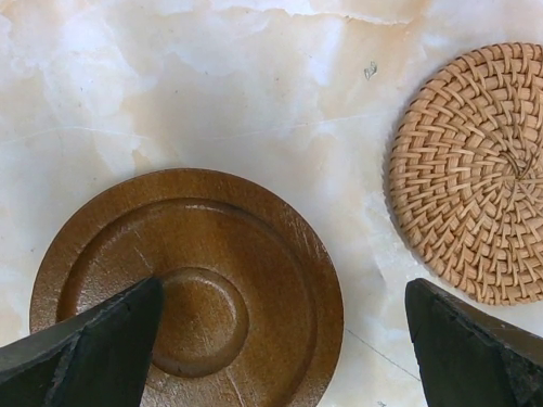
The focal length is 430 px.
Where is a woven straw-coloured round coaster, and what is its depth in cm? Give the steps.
Pixel: (505, 186)
Edge pixels: (505, 43), (505, 303)
Apparent size = 303 − 43 = 260 px
True size ≈ 9.9 cm
Distance from the camera = focal length × true size / apparent size = 430 × 9.9 / 260 = 16.4 cm
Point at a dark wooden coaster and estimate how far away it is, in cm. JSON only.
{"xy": [245, 354], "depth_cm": 15.5}
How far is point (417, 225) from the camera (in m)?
0.160
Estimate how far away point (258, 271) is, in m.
0.152
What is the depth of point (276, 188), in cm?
15.9
